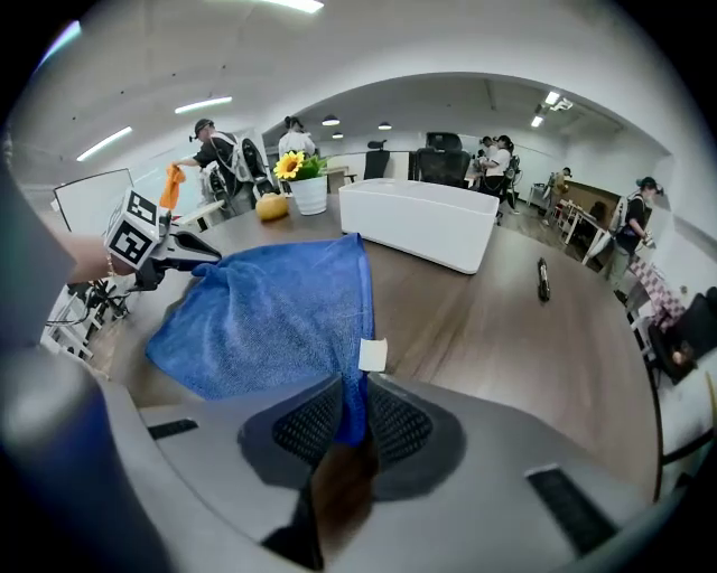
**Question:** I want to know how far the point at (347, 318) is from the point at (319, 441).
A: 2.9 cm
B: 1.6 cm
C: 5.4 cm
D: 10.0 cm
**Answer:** D: 10.0 cm

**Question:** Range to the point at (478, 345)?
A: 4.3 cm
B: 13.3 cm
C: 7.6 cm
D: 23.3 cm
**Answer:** B: 13.3 cm

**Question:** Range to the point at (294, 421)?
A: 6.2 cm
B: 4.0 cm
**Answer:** A: 6.2 cm

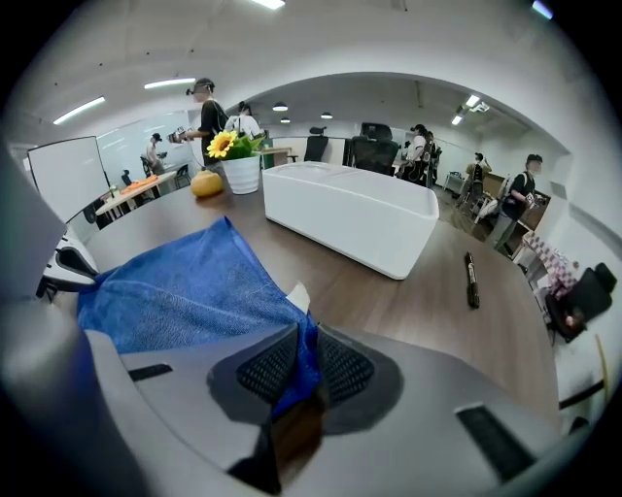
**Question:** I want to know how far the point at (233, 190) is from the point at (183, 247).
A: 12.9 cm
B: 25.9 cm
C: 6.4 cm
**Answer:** B: 25.9 cm

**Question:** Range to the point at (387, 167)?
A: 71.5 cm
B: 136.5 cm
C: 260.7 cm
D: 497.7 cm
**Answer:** B: 136.5 cm

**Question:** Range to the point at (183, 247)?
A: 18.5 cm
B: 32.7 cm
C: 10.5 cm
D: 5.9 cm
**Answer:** A: 18.5 cm

